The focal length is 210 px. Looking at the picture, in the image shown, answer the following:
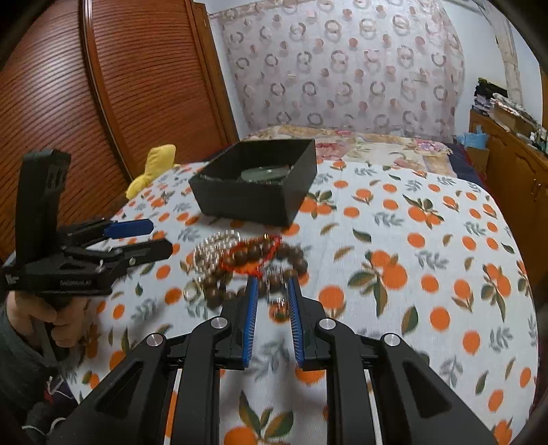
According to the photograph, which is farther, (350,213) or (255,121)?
(255,121)

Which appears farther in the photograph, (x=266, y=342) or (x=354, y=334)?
(x=266, y=342)

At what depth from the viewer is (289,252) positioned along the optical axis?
0.19m

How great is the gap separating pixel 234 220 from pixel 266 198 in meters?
0.07

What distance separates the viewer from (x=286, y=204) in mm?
211

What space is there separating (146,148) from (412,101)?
206.8cm

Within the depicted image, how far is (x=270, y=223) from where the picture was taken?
235 millimetres

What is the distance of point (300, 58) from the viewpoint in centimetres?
146.2

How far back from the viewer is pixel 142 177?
557mm

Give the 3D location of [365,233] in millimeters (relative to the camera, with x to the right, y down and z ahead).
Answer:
(96, 2, 204)

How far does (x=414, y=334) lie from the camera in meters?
0.12

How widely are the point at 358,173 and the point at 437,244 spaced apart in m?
0.16

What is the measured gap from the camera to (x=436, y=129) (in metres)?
1.34

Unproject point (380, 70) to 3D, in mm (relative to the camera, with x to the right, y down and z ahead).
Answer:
(941, -1408, 1268)

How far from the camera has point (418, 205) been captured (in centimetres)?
21.7

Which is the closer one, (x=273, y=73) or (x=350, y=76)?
(x=350, y=76)

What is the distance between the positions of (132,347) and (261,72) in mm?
2289
